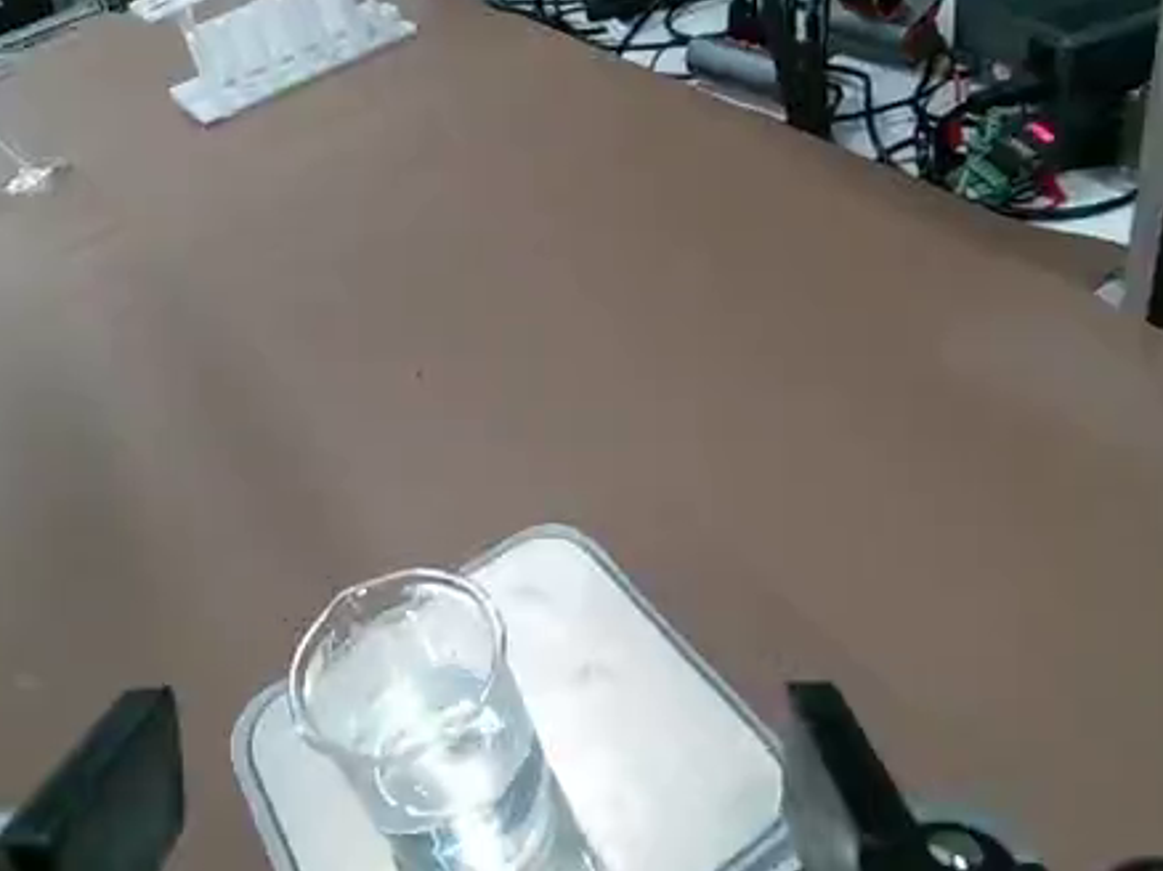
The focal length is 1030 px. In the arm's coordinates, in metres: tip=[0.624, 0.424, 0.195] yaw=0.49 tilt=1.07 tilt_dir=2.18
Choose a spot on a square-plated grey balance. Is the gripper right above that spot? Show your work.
Square-plated grey balance: at (670, 843)
Spot straight below the gripper: below the image
Offset right in the image ≈ 0.009 m
Offset up in the image ≈ 0.055 m
Image right, in the arm's axes = (cos(yaw), sin(yaw)) = (cos(0.49), sin(0.49)) = (0.882, 0.471)
Image up, in the arm's axes = (-sin(yaw), cos(yaw)) = (-0.471, 0.882)
Move = offset right × image right + offset up × image up = 0.009 × (0.882, 0.471) + 0.055 × (-0.471, 0.882) = (-0.018, 0.053) m
Goal = tip + move = (0.624, 0.424) + (-0.018, 0.053) = (0.606, 0.477) m
Length of the move = √((-0.018)² + 0.053²) = 0.056 m
Lined up (within 0.02 m)? 0.056 ≥ 0.02, so no
